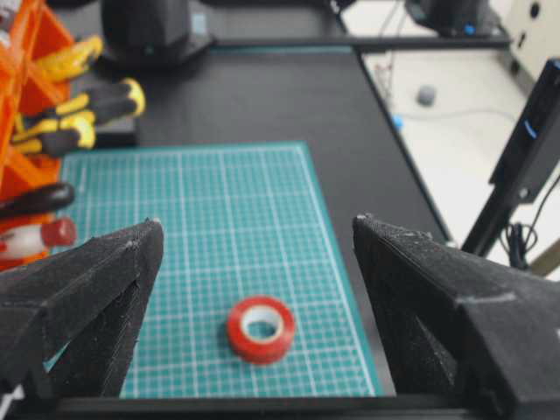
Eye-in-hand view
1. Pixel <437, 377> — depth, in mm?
125
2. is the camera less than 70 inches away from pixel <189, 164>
yes
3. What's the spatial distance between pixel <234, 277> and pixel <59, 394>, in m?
0.447
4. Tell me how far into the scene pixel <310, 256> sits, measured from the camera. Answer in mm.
595
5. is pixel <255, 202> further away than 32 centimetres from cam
yes
